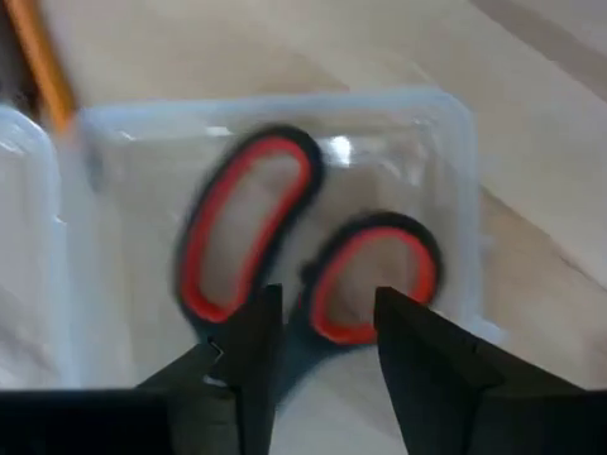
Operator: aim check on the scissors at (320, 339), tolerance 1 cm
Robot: Nope.
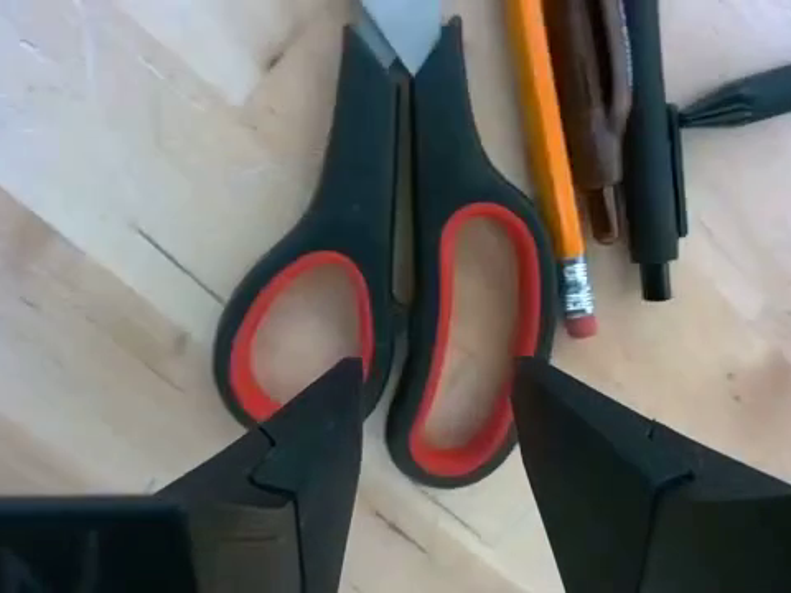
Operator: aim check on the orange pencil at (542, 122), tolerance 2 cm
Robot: Nope.
